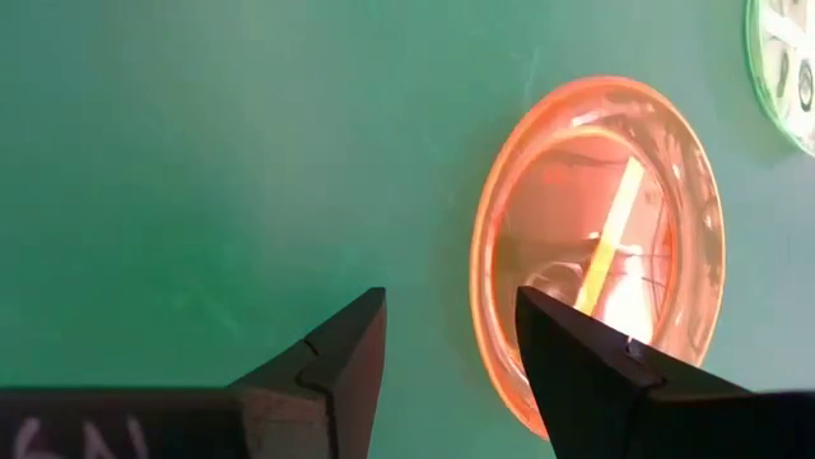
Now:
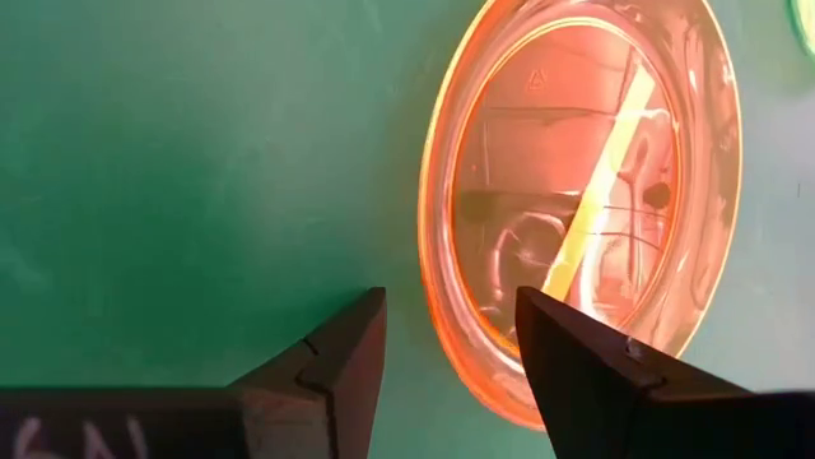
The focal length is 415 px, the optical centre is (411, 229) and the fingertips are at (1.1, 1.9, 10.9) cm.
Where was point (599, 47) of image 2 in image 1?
[605, 149]
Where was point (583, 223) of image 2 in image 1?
[599, 273]
